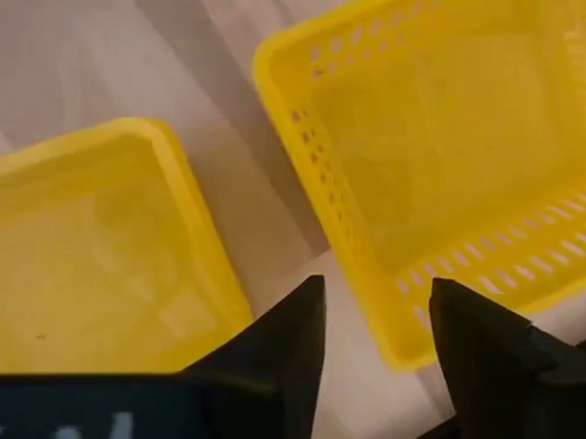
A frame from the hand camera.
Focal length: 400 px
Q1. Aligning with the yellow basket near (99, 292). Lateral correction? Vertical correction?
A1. About 0.117 m to the left and 0.032 m down.

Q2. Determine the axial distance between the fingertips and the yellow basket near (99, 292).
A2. About 0.052 m, forward only.

